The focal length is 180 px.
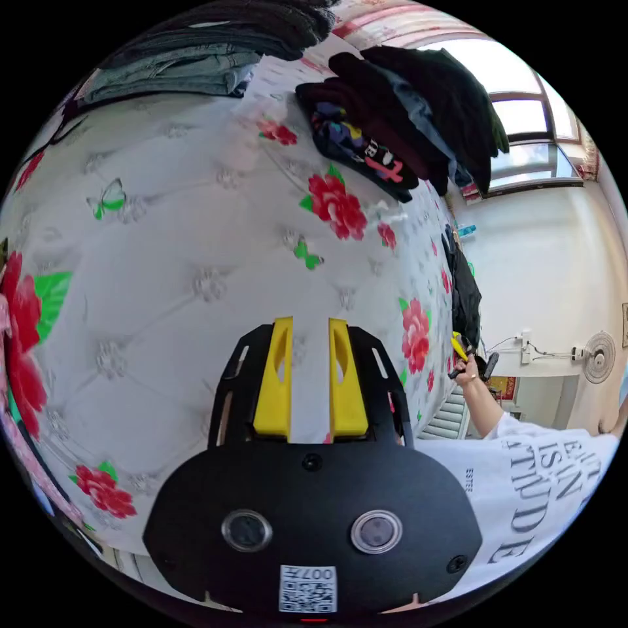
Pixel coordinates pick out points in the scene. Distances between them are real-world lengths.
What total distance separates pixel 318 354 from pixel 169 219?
0.279 meters

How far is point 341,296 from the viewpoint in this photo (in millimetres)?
327

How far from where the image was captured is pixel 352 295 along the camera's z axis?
1.141 feet

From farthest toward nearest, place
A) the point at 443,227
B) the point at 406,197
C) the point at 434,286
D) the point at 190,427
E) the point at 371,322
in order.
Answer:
the point at 443,227
the point at 434,286
the point at 406,197
the point at 371,322
the point at 190,427

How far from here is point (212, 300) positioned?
191 mm

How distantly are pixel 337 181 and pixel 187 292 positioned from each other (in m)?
0.396

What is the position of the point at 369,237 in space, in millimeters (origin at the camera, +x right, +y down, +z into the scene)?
(128, -198, 409)

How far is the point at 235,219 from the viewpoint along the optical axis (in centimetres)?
21.1

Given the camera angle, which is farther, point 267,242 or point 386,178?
point 386,178

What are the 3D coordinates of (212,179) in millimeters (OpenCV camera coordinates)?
(-143, -194, 187)

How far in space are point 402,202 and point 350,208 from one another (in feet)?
1.227

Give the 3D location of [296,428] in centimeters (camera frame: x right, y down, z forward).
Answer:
(-2.9, 16.2, 24.8)

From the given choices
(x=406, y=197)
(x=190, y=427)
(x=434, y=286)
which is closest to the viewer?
(x=190, y=427)

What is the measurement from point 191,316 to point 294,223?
207 millimetres

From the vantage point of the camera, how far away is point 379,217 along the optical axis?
458mm

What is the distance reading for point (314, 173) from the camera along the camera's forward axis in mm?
312

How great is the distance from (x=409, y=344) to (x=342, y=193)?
0.440m

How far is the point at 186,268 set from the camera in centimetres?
17.2

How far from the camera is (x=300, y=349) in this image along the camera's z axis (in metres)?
0.263

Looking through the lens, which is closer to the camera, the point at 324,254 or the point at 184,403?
the point at 184,403

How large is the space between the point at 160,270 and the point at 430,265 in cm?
93.5

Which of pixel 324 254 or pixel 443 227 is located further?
pixel 443 227

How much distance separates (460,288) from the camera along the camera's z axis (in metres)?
1.085
